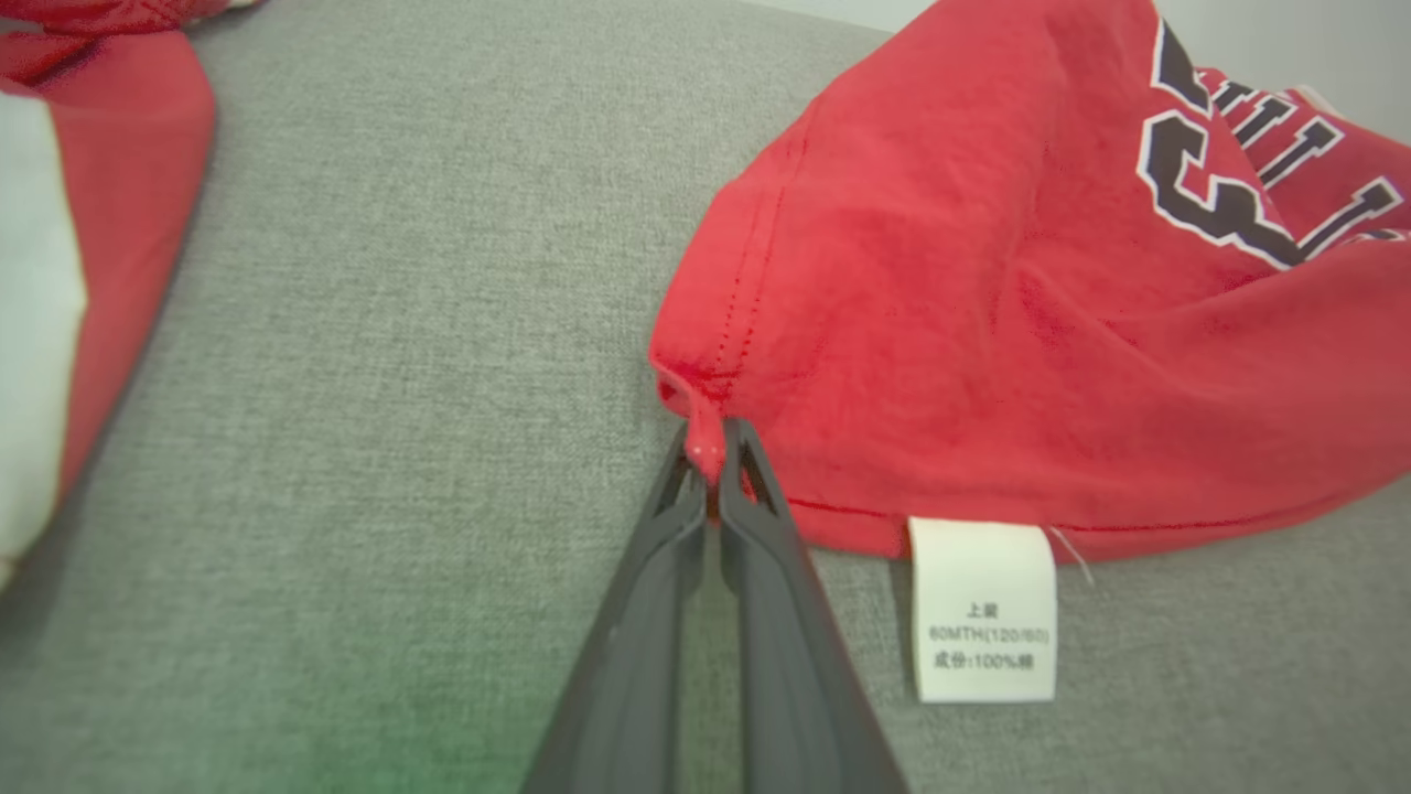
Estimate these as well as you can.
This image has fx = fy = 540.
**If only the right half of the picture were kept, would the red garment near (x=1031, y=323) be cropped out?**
no

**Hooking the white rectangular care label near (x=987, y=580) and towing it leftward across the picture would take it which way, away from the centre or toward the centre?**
toward the centre

